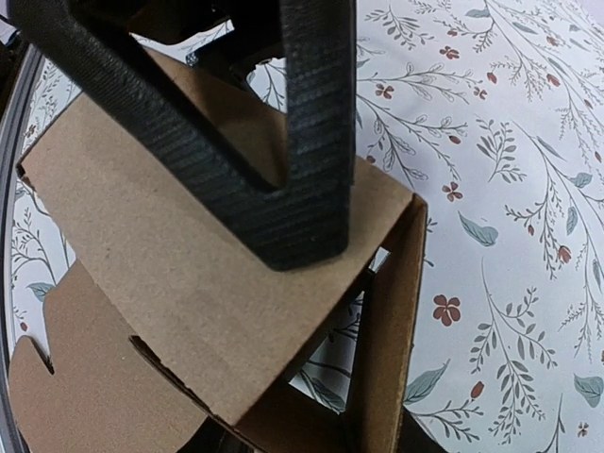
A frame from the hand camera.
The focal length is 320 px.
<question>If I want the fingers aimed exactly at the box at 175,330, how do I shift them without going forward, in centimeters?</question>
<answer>2.7 cm to the left / 4.3 cm up.</answer>
